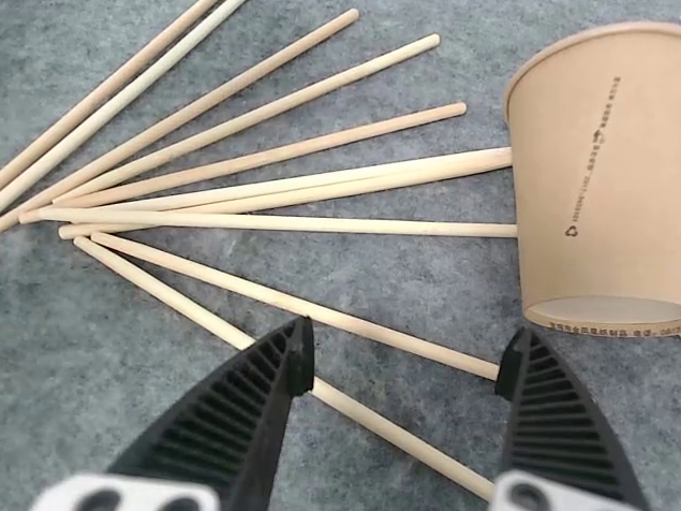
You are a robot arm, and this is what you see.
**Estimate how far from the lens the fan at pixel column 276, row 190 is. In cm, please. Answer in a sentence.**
From the viewpoint of this photo, the fan at pixel column 276, row 190 is 19.6 centimetres away.

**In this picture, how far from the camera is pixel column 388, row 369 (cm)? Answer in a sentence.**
The depth of pixel column 388, row 369 is 17.1 centimetres.

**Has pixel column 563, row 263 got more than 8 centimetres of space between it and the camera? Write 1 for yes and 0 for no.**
1

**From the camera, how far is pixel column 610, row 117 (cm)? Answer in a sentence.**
Along the camera's viewing axis, pixel column 610, row 117 is 14.1 centimetres out.

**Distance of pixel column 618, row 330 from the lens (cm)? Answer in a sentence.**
Pixel column 618, row 330 has a depth from the camera of 15.4 centimetres.

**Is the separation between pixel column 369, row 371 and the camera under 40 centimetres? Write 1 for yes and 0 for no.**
1

